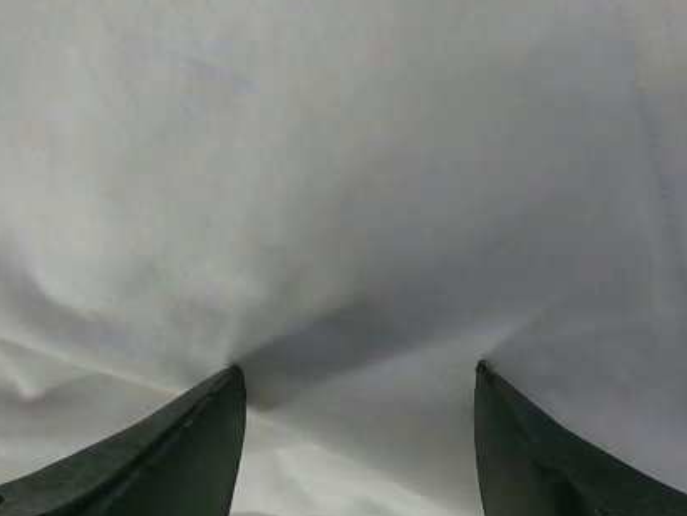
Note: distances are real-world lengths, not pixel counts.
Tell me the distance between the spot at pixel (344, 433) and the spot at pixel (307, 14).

10 cm

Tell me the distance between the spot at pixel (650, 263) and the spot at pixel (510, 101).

4 cm

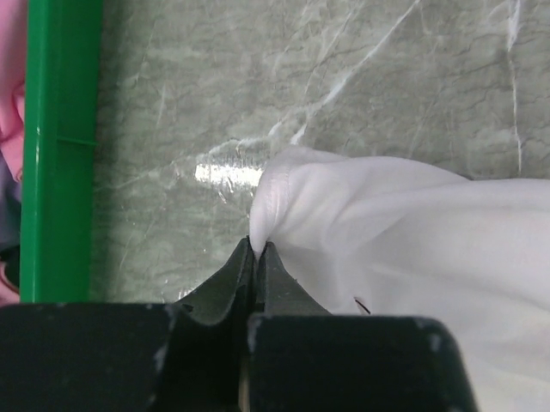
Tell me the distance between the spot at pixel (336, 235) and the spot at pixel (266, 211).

5 cm

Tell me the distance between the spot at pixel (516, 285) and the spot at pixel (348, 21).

19 cm

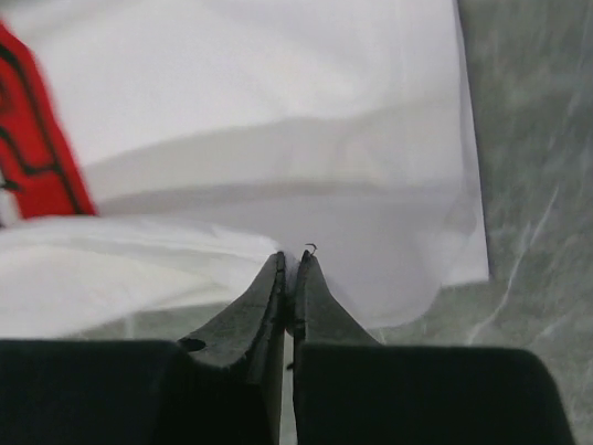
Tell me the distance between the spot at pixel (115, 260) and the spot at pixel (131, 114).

9 cm

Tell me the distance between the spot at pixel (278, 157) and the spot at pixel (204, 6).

8 cm

